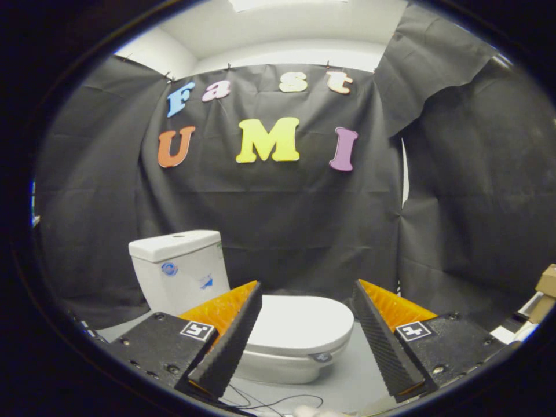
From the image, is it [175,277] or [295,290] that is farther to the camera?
[295,290]

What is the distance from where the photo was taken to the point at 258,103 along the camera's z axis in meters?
1.116

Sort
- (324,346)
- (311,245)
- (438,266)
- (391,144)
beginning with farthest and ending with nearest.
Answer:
(311,245) > (391,144) > (438,266) > (324,346)

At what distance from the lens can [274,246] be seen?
3.961 ft

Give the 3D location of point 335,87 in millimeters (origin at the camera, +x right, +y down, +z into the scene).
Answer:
(349, -993, 1000)

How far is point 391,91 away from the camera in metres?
0.757

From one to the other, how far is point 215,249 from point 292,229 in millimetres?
613

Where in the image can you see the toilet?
[263, 318]

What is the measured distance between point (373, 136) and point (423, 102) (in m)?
0.476

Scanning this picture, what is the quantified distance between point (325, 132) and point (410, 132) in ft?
1.754

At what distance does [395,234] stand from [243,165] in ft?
3.567

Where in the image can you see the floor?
[349,376]

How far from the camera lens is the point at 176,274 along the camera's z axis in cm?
42.8

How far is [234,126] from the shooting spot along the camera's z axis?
115.0 centimetres

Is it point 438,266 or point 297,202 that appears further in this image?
point 297,202

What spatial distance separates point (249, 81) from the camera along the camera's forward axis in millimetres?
1131

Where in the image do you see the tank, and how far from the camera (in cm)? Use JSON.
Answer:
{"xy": [181, 269], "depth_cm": 45.4}

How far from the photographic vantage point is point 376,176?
1015 mm

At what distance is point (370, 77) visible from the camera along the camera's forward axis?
0.960 m

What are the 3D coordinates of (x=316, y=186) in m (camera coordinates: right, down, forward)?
(0.234, -0.158, 1.126)
